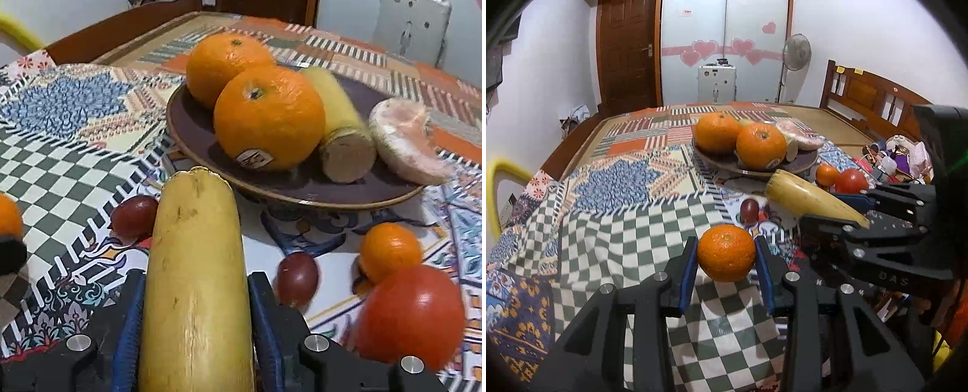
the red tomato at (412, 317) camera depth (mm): 98
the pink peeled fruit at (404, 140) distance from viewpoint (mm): 186
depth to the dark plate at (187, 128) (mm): 212
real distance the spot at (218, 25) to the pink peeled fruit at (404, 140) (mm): 1103
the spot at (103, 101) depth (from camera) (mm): 274
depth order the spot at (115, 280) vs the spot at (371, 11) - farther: spot at (371, 11)
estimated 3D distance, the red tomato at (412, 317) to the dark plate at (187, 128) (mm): 172
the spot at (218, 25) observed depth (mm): 1096
